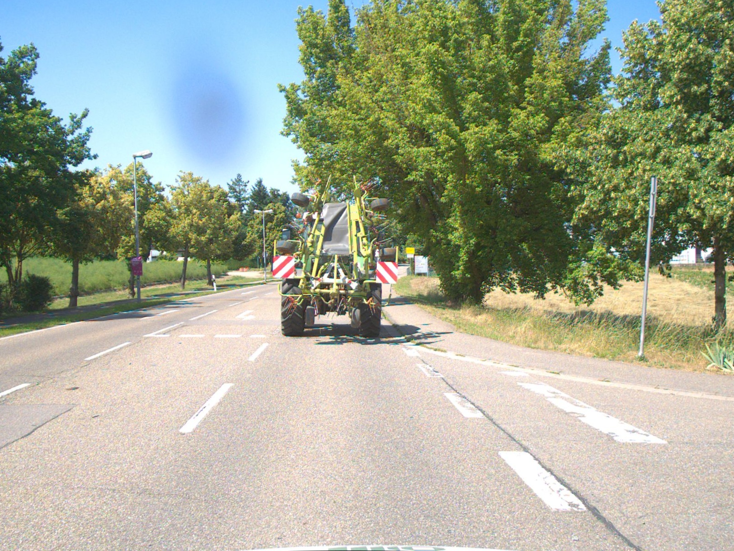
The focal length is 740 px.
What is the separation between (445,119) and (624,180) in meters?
5.82

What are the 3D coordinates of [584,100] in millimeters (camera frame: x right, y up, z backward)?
(7850, 6018, -26921)

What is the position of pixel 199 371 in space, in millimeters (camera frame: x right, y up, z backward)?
(-2458, -1337, -10802)

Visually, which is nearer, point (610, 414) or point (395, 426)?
point (395, 426)

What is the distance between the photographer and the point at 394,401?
8.55 m

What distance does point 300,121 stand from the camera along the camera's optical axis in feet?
102

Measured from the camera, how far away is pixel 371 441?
6.54 meters

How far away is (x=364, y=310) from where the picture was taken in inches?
648

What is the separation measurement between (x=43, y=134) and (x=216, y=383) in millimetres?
19892

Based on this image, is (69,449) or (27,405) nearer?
(69,449)

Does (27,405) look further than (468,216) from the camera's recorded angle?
No

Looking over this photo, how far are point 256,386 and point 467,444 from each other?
3919 millimetres

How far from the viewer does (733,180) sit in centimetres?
1587

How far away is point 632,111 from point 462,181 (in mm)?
6636

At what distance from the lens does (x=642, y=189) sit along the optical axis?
1765 cm

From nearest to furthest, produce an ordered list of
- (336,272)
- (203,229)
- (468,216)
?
(336,272) < (468,216) < (203,229)

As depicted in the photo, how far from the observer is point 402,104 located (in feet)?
84.8

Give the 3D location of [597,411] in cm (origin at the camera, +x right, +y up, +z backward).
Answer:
(257, -144, -836)

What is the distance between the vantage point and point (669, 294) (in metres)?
53.4

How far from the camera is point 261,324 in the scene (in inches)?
768

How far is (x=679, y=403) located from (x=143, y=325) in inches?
542

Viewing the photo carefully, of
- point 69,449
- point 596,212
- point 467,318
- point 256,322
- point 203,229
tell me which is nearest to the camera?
point 69,449

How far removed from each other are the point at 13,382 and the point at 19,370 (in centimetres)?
111
